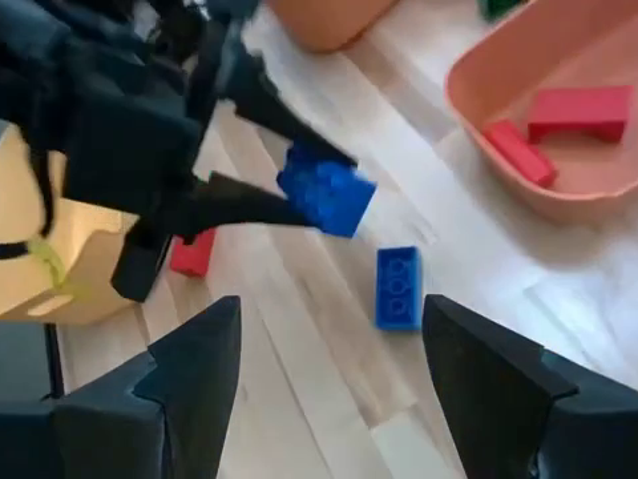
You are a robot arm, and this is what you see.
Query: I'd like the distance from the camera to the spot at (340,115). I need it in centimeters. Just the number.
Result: 46.0
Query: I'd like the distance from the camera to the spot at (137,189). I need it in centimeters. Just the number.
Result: 19.3
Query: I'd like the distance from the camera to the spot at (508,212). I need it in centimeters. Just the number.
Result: 35.1
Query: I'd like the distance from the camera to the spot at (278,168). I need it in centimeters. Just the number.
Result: 47.3
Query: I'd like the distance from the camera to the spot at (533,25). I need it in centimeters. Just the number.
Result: 32.7
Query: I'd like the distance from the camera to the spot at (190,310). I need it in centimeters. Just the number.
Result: 45.5
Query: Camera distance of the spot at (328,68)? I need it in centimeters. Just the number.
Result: 49.2
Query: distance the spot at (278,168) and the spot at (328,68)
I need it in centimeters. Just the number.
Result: 13.0
